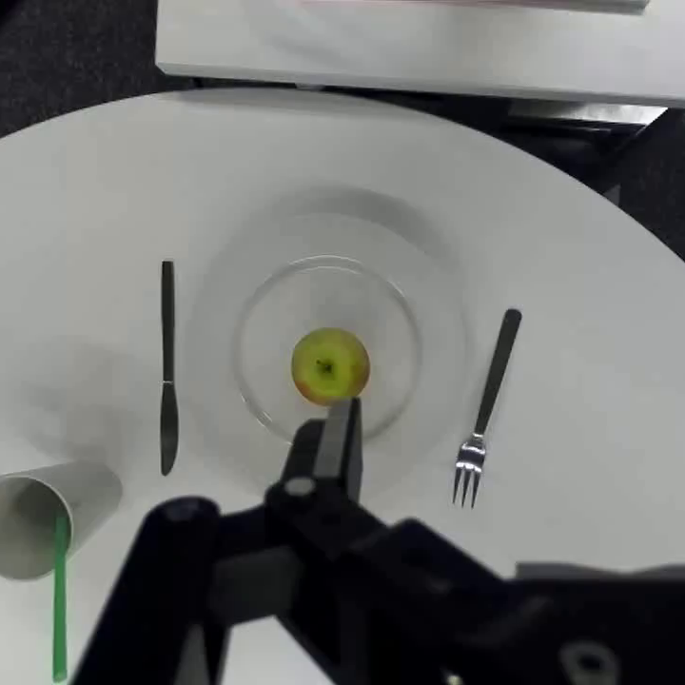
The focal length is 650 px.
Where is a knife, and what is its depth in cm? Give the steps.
Location: (169, 415)
Edge pixels: (169, 261), (169, 472)
Apparent size = 472 − 261 = 211 px
Real size ≈ 20.1 cm
Depth = focal length × real size ÷ apparent size = 650 × 20.1 ÷ 211 = 61.9 cm
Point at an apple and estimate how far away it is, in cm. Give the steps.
Location: (329, 360)
Edge pixels: (292, 377), (366, 352)
Apparent size = √((366 − 292)² + (377 − 352)²) = 78 px
Real size ≈ 6.5 cm
Depth = focal length × real size ÷ apparent size = 650 × 6.5 ÷ 78 = 54.2 cm
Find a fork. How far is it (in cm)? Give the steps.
Location: (474, 450)
Edge pixels: (460, 502), (508, 309)
Apparent size = √((508 − 460)² + (502 − 309)²) = 199 px
Real size ≈ 18.7 cm
Depth = focal length × real size ÷ apparent size = 650 × 18.7 ÷ 199 = 61.1 cm
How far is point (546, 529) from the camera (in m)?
0.613
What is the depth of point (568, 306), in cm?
60.4
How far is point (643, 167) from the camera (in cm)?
128.9
